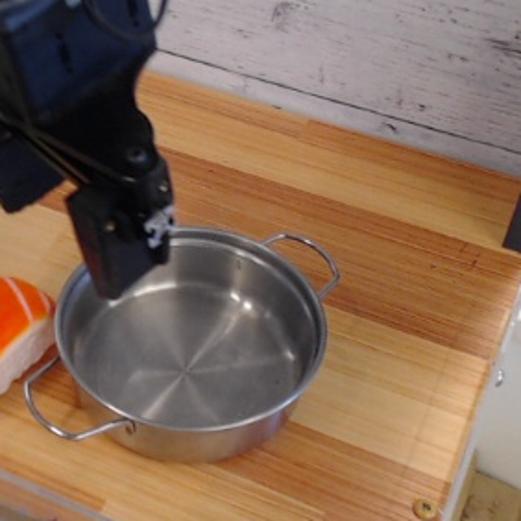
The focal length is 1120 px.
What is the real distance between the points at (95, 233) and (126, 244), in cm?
2.5
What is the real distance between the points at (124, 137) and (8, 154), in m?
0.078
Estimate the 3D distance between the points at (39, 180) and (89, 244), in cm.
6.6
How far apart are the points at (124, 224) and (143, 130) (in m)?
0.031
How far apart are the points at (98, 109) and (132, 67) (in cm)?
1.8
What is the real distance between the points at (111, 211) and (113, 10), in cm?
5.5
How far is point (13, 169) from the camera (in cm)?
37.5
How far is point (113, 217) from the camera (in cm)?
31.3
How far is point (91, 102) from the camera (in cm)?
31.3
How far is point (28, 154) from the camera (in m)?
0.375
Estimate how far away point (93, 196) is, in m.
0.309
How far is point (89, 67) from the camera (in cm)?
31.4
